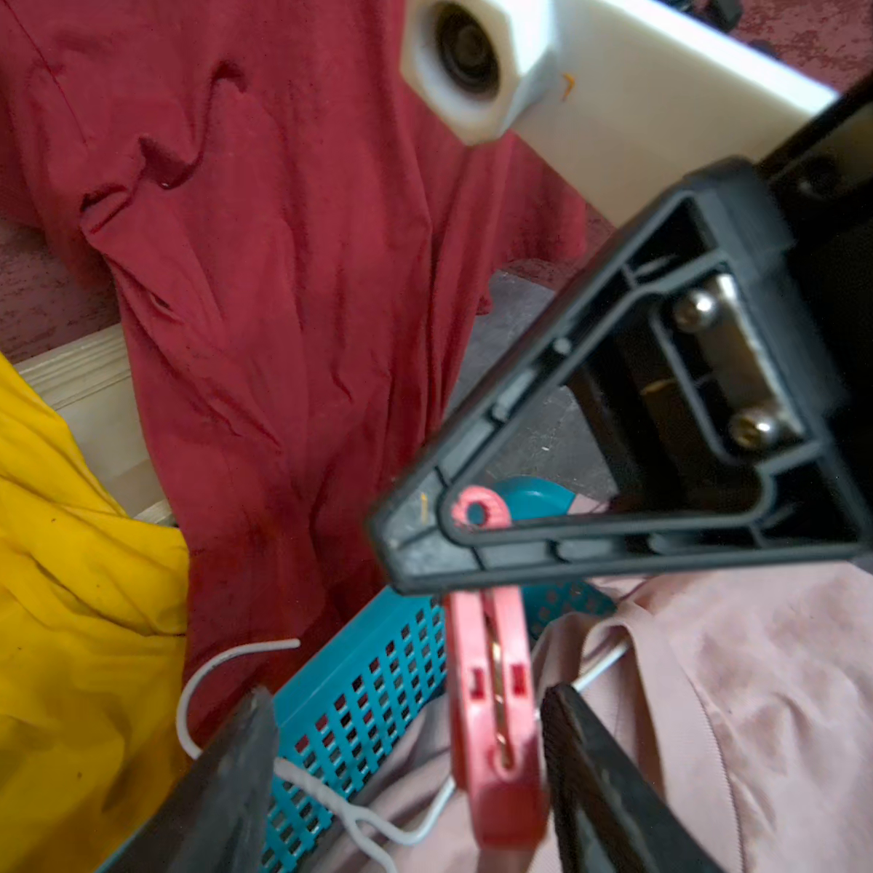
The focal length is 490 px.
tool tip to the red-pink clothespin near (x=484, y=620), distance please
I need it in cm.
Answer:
2.7
